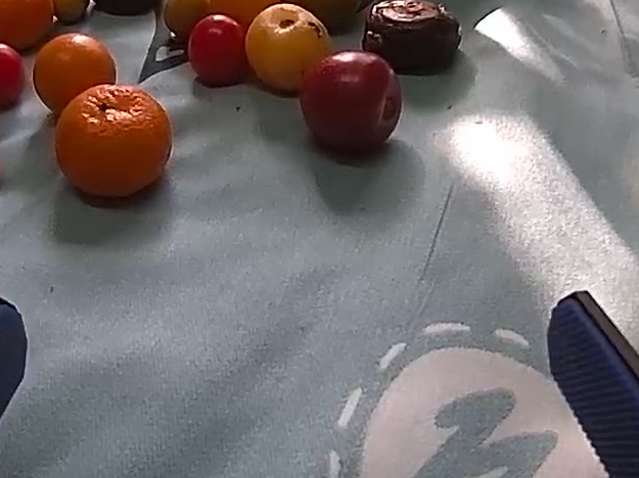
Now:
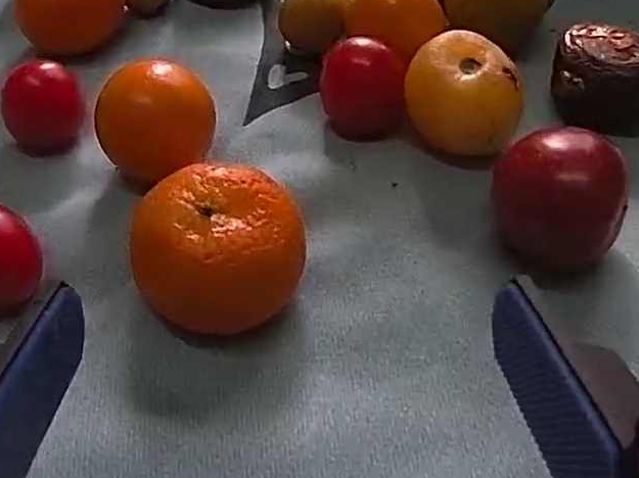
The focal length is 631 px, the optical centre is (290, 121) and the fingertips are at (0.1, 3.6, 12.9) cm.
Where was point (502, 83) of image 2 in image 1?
[308, 33]
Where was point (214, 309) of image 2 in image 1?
[109, 173]
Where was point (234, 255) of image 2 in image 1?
[120, 130]
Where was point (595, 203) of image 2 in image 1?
[366, 96]
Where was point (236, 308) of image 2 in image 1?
[124, 172]
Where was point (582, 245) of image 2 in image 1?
[359, 129]
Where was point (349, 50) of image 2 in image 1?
[207, 24]
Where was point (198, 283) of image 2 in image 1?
[98, 151]
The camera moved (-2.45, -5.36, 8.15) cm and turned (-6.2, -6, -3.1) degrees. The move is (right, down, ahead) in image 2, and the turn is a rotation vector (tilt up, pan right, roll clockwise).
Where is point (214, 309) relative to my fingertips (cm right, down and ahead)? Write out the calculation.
In image 1: (109, 173)
Lens distortion: small
With the camera's turn undone = (109, 173) rotated by (6.2, 6, 3.1) degrees = (178, 96)
Disparity in y = 96 - 309 = -213 px
Pixels from centre = 96 - 121 = -25 px
Depth = (focal length * move down - pixels from centre * move ahead) / disparity = (631 * (-5.36) - (-25) * 8.15) / (-213) = (-3382.16 - (-203.75)) / (-213) = -3178.41 / (-213) = 14.9 cm
Right of the camera: about -1.9 cm
Down from the camera: about 4.6 cm
From the fingertips = (right, down, depth) - fingertips = (-1.9, 4.6, 14.9) - (0.1, 3.6, 12.9) = (-2.0, 1.0, 2.0) cm
Between the fingers? no
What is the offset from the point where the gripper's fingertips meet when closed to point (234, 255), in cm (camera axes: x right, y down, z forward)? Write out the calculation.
In image 1: (120, 130)
Lens distortion: small
With the camera's turn undone = (120, 130) rotated by (6.2, 6, 3.1) degrees = (190, 55)
Disparity in y = 55 - 255 = -200 px
Pixels from centre = 55 - 121 = -66 px
Depth = (focal length * move down - pixels from centre * move ahead) / disparity = (631 * (-5.36) - (-66) * 8.15) / (-200) = (-3382.16 - (-537.9)) / (-200) = -2844.26 / (-200) = 14.2 cm
Right of the camera = (x - centre x) * depth / focal length = (234 - 290) * 14.2 / 631 = -1.3 cm
Down from the camera = (y - centre y) * depth / focal length = (255 - 121) * 14.2 / 631 = 3.0 cm
From the fingertips = (right, down, depth) - fingertips = (-1.3, 3.0, 14.2) - (0.1, 3.6, 12.9) = (-1.4, -0.6, 1.3) cm
Between the fingers? maybe
